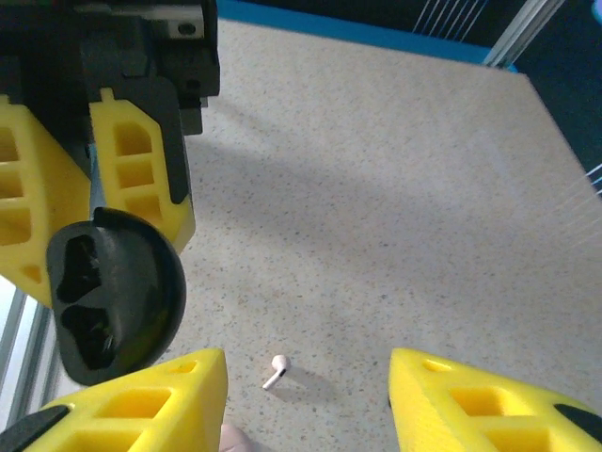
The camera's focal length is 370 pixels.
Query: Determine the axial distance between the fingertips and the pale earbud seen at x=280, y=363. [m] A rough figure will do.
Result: 0.17 meters
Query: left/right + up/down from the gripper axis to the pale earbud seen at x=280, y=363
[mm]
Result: 21 millimeters to the left, 175 millimeters down
